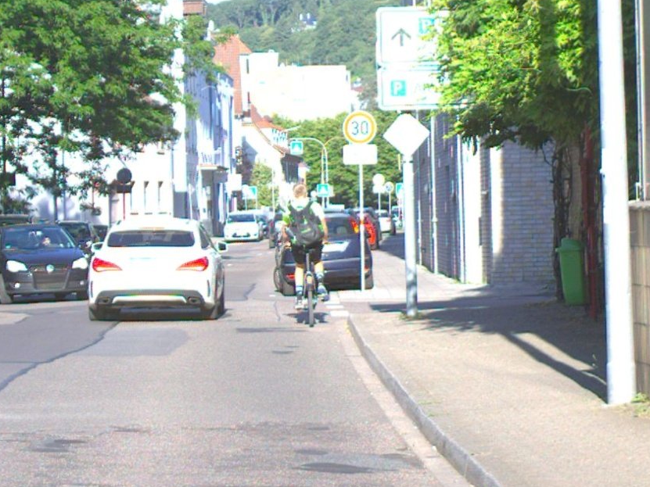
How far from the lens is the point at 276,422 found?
65.2 ft

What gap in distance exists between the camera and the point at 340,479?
51.6 ft

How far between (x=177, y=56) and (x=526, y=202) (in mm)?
33968

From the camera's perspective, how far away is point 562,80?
22.8m

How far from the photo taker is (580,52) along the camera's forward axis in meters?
22.6

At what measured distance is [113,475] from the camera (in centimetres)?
1573

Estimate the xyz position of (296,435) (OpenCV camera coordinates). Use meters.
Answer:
(-0.20, 1.33, 18.77)

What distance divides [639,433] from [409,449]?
6.05 feet

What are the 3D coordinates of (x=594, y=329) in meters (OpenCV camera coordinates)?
(2.81, 0.90, 28.12)

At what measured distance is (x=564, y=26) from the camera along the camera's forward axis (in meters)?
22.5

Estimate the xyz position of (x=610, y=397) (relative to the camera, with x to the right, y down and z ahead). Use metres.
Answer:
(2.02, 1.09, 19.11)

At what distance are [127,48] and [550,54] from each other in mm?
52200

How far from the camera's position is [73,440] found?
1832 centimetres

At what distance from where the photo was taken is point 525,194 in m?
46.3

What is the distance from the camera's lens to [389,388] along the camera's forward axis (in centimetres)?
2364
